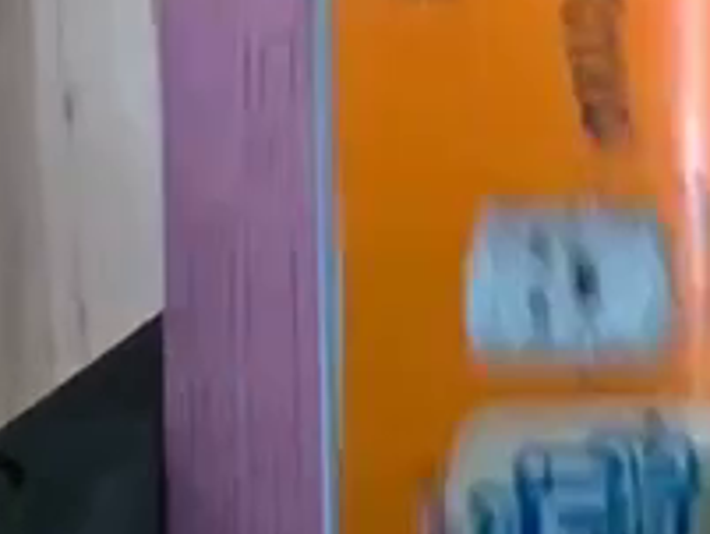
From the look of it, the orange cereal box at pixel [545, 224] is 2.9 inches from the camera.
The picture puts the point at [203, 415] at a depth of 3.0 inches.
For the point at [326, 213] versus the point at [44, 380], closer to the camera is the point at [326, 213].
